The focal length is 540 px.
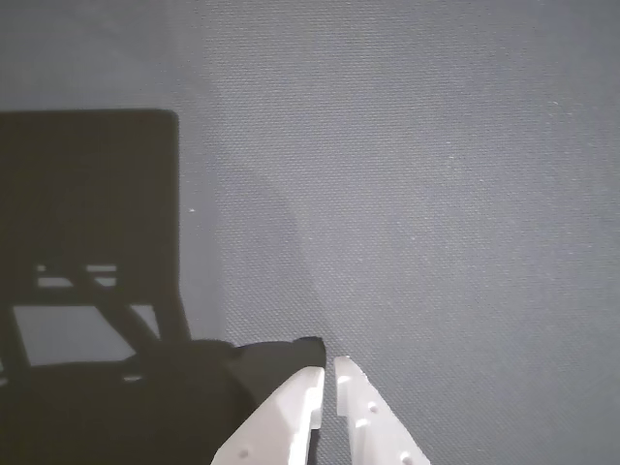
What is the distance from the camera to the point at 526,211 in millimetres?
127

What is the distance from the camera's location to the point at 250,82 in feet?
0.410

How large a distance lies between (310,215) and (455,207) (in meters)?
0.035

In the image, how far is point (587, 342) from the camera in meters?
0.128

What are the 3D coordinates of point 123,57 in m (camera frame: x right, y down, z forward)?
(-0.058, -0.045, 0.120)

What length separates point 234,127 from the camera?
0.410 ft

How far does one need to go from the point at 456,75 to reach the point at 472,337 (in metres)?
0.066

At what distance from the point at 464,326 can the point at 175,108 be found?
0.294 feet

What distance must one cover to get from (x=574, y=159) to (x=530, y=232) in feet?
0.077

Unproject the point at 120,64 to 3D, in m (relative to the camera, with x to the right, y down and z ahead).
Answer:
(-0.059, -0.043, 0.120)

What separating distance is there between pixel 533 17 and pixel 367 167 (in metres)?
0.063

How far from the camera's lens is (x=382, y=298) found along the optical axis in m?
0.127

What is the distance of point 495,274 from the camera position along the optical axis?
0.127 metres

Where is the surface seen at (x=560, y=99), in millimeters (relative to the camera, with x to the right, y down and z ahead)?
(56, -34, 127)

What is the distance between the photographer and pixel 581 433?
12.8 cm

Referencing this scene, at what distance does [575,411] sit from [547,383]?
0.014 m

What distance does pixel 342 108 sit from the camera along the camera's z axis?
12.6cm

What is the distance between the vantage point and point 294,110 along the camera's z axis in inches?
4.95
